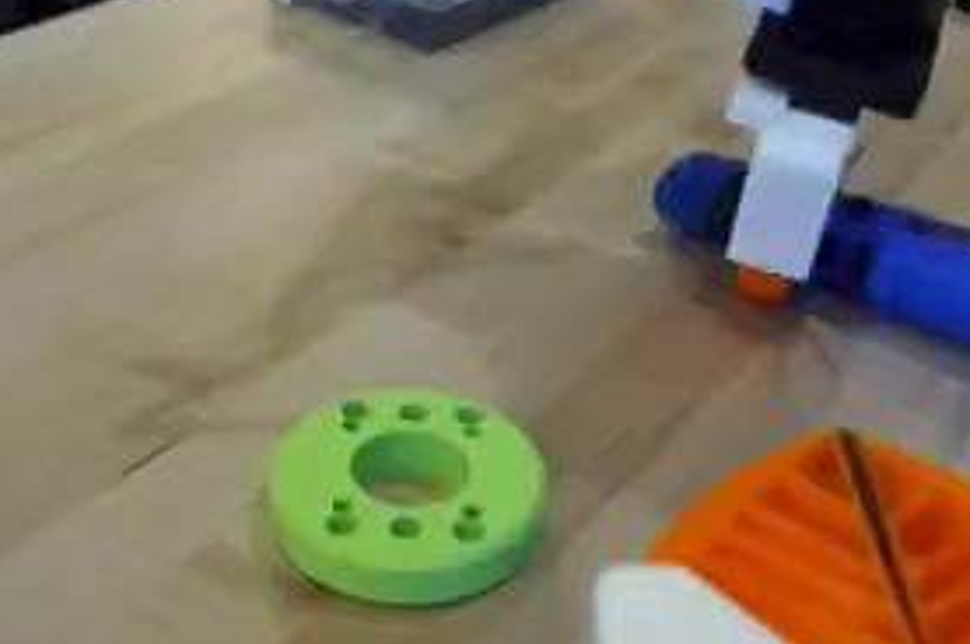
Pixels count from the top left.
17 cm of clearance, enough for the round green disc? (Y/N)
Y
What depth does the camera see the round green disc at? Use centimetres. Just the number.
42.8
